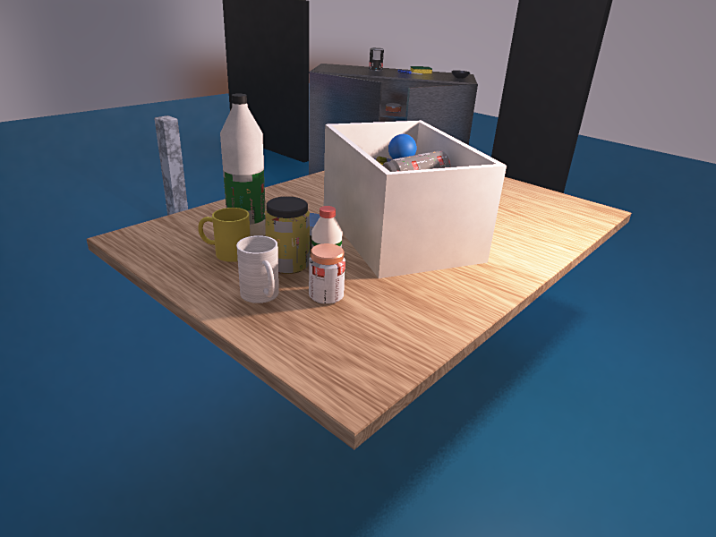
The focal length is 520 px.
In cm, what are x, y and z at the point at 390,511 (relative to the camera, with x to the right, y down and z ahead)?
(8.5, 62.9, 134.7)

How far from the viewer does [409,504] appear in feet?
4.491

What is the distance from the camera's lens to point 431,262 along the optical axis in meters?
1.088

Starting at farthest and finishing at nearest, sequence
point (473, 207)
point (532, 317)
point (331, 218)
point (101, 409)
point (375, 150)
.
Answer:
point (532, 317)
point (101, 409)
point (375, 150)
point (473, 207)
point (331, 218)

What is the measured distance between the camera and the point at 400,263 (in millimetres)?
1060

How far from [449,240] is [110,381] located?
4.166ft

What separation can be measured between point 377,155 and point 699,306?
72.37 inches

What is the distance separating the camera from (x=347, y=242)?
120.0 cm

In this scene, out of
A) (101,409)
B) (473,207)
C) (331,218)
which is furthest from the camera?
(101,409)

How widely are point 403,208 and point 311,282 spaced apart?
22.8 cm

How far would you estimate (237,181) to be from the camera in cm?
111.1

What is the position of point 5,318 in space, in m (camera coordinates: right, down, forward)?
(-1.351, 0.191, 1.996)

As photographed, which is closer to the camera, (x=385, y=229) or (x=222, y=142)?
(x=385, y=229)

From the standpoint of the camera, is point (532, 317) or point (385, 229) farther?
point (532, 317)

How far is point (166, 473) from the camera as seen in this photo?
1417mm

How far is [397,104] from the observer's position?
9.288 feet

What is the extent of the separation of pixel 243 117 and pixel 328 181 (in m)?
0.295

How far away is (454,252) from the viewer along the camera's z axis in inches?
43.19

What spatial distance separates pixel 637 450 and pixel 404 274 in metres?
1.043

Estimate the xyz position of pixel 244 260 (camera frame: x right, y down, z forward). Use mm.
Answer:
(-200, -13, 920)

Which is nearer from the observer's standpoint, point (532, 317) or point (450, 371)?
point (450, 371)

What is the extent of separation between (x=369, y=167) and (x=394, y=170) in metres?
0.121

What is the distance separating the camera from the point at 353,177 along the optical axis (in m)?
1.124
